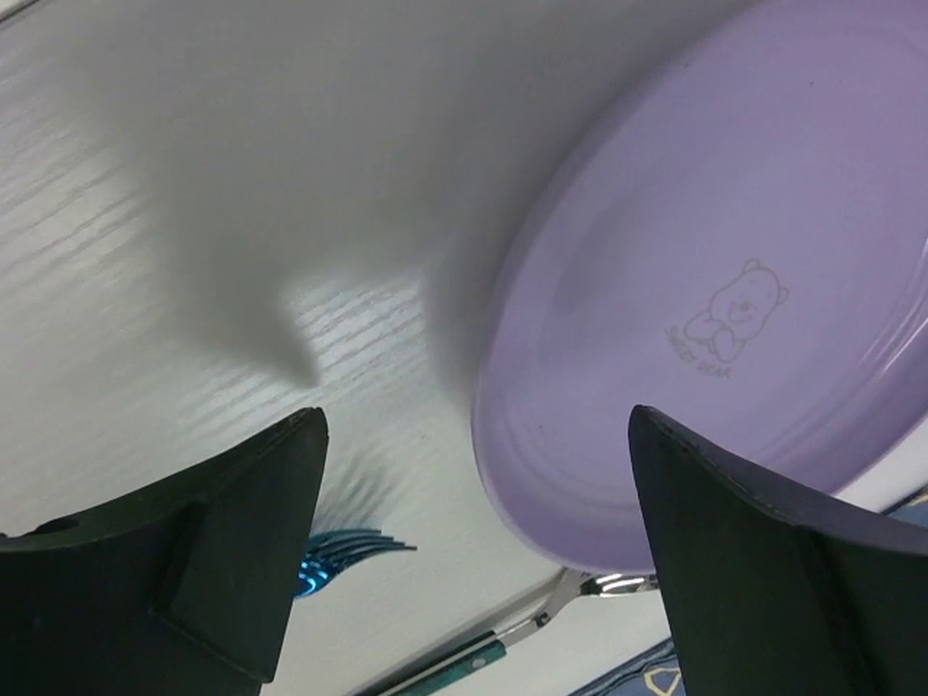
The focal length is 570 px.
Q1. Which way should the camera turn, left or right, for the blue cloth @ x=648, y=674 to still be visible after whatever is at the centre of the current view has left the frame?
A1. right

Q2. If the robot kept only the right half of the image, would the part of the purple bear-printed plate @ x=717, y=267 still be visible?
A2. yes

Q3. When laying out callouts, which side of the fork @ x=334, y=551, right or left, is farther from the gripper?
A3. left

